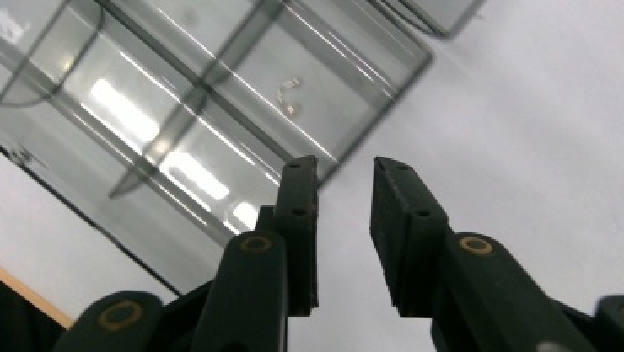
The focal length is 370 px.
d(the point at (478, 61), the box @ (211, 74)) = 11.8 centimetres
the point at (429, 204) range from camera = 7.5 centimetres
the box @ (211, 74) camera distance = 16.4 centimetres
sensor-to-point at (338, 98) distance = 16.4 centimetres
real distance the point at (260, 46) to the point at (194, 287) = 11.9 centimetres
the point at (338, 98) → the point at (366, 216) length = 5.6 centimetres
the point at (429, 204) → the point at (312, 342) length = 13.3 centimetres
